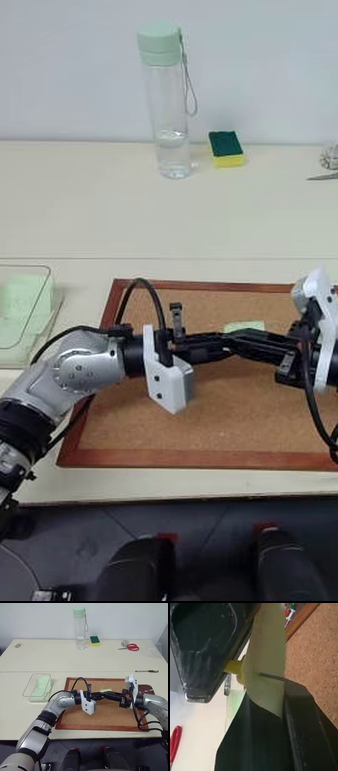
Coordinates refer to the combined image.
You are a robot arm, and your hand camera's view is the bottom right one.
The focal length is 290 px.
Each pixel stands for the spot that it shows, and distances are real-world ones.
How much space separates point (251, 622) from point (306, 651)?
185 mm

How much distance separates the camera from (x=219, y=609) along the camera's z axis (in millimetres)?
61

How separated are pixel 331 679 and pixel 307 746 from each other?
144 millimetres

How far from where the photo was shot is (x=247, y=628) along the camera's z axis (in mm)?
64

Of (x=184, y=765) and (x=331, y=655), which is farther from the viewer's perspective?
(x=184, y=765)

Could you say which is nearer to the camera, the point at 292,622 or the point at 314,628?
the point at 314,628

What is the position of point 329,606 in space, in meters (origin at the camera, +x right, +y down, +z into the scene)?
(0.063, -0.067, 0.235)

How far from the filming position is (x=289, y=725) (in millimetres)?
70

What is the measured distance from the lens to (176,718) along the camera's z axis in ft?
2.443

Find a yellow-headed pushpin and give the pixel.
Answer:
[233, 666]

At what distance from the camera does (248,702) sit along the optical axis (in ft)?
0.244

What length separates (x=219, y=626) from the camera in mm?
60

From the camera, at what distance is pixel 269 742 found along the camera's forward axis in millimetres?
66

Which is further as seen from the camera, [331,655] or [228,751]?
[331,655]

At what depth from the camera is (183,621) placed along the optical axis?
6.0 centimetres

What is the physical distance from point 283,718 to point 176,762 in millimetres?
545

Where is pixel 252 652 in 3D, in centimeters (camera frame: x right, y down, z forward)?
(-0.1, -0.9, 7.6)
